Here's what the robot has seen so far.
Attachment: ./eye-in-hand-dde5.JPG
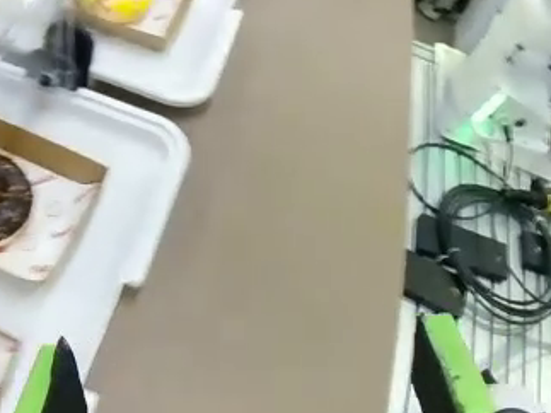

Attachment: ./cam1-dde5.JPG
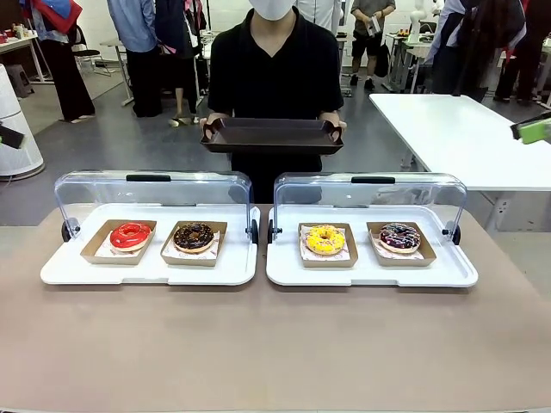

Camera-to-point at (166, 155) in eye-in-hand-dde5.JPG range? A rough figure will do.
About 58 cm.
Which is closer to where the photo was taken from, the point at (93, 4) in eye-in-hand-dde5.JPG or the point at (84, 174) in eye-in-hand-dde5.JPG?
The point at (84, 174) in eye-in-hand-dde5.JPG.
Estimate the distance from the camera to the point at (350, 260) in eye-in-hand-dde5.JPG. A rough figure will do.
About 61 cm.
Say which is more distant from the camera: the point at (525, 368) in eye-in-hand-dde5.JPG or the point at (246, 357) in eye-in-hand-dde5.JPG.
The point at (525, 368) in eye-in-hand-dde5.JPG.
